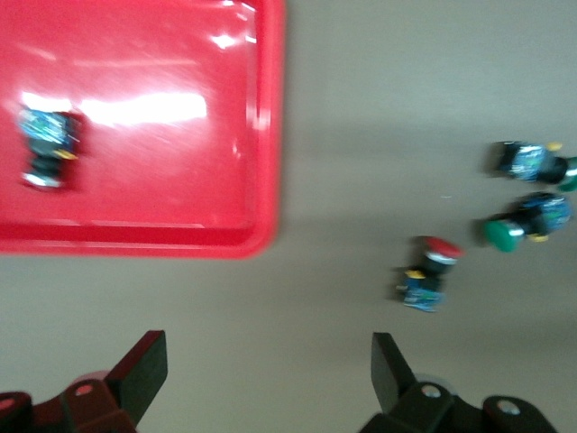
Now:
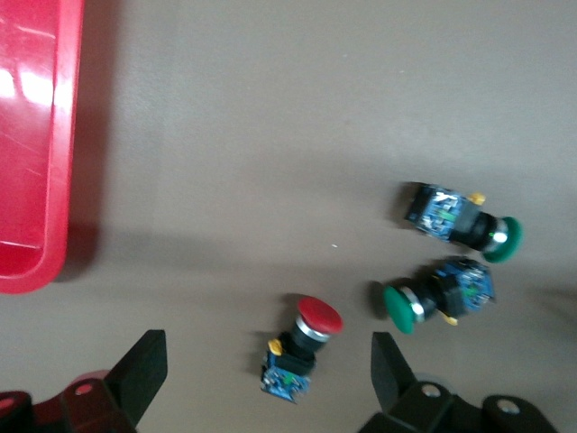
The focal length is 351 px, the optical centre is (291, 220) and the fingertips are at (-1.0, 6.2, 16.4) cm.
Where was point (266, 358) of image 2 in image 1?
[402, 287]
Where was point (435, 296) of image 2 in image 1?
[525, 222]
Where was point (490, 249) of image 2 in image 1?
[565, 182]
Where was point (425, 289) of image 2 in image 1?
[517, 218]
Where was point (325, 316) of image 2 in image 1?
[448, 247]
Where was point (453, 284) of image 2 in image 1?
[537, 212]
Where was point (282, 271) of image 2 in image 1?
[410, 221]
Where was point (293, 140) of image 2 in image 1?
[411, 123]
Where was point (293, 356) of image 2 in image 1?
[430, 278]
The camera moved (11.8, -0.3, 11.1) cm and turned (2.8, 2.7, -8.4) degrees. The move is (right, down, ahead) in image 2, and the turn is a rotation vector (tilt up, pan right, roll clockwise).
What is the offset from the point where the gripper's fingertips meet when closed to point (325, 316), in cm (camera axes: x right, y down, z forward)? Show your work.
Match in image 1: (448, 247)
Lens distortion: small
Corrected for the turn = (448, 247) rotated by (-2.8, -2.7, 8.4) degrees = (423, 285)
Disparity in x = 423 - 325 = 98 px
Pixels from centre = 423 - 291 = 132 px
Depth = (focal length · move right - pixels from centre · move ahead) / disparity = (351 · 11.8 - 132 · 11.1) / 98 = (4141.8 - 1465.2) / 98 = 2676.6 / 98 = 27.3 cm
Right of the camera = (x - centre x) · depth / focal length = (325 - 291) · 27.3 / 351 = 2.6 cm
Down from the camera = (y - centre y) · depth / focal length = (316 - 220) · 27.3 / 351 = 7.5 cm
From the fingertips = (right, down, depth) - fingertips = (2.6, 7.5, 27.3) - (-1.0, 6.2, 16.4) = (3.6, 1.3, 10.9) cm
Would the fingertips close on that exact spot? no
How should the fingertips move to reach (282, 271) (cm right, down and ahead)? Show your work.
Match in image 1: (410, 221)
Lens distortion: small
Corrected for the turn = (410, 221) rotated by (-2.8, -2.7, 8.4) degrees = (390, 254)
Disparity in x = 390 - 282 = 108 px
Pixels from centre = 390 - 291 = 99 px
Depth = (focal length · move right - pixels from centre · move ahead) / disparity = (351 · 11.8 - 99 · 11.1) / 108 = (4141.8 - 1098.9) / 108 = 3042.9 / 108 = 28.2 cm
Right of the camera = (x - centre x) · depth / focal length = (282 - 291) · 28.2 / 351 = -0.7 cm
Down from the camera = (y - centre y) · depth / focal length = (271 - 220) · 28.2 / 351 = 4.1 cm
From the fingertips = (right, down, depth) - fingertips = (-0.7, 4.1, 28.2) - (-1.0, 6.2, 16.4) = (0.3, -2.1, 11.8) cm
Would the fingertips close on that exact spot? no
